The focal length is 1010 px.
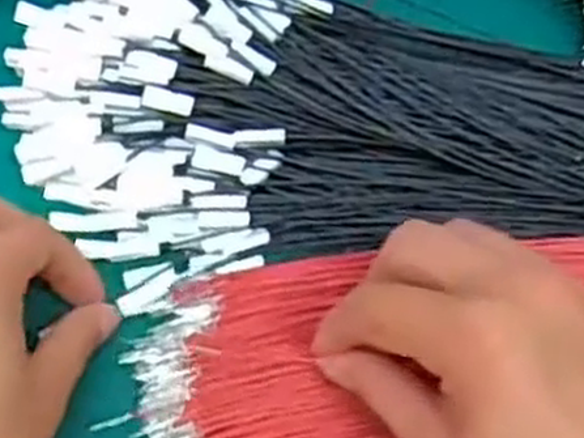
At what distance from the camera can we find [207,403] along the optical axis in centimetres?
34.6

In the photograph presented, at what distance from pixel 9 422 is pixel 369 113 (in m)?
0.187

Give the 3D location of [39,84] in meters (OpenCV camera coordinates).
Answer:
(-0.097, -0.052, 0.383)

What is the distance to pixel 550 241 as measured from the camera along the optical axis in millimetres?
398

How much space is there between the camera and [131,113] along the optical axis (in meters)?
0.384

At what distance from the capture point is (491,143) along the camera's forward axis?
1.328ft

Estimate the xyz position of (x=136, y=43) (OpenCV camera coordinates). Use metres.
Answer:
(-0.060, -0.068, 0.387)

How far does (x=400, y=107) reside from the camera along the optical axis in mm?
406

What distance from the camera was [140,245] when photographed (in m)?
0.380

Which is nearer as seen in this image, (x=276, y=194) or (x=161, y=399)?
(x=161, y=399)

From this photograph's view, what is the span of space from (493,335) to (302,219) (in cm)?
12.6

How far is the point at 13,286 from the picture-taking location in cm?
31.2

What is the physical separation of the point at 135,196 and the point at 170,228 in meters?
0.018

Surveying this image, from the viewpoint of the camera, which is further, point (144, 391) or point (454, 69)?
point (454, 69)

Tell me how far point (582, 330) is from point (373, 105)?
0.487 ft

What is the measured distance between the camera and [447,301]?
28.3 cm

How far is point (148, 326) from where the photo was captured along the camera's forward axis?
0.367m

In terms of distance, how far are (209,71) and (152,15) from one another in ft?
0.102

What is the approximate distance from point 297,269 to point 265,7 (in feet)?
0.351

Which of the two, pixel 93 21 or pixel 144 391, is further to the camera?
pixel 93 21

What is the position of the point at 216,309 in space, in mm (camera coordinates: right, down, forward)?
(-28, 33, 368)
